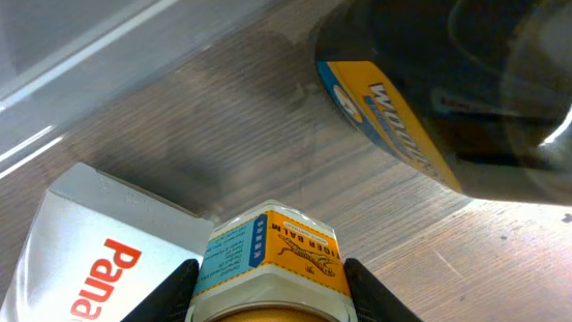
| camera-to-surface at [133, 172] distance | 12.5 cm |
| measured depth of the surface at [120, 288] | 10.7 cm |
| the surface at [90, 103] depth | 11.6 cm |
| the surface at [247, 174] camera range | 13.2 cm |
